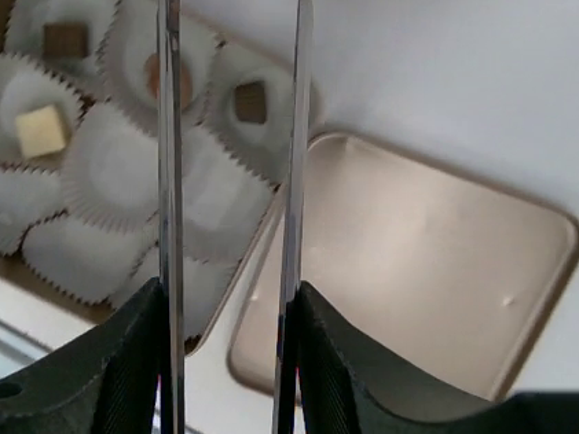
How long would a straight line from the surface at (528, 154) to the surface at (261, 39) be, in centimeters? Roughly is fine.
18 centimeters
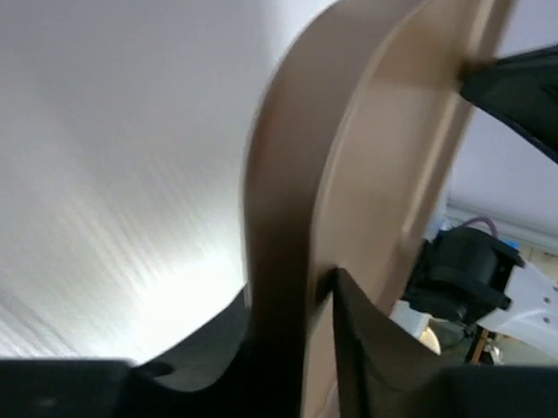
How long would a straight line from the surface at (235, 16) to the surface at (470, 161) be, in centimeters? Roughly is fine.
61 centimeters
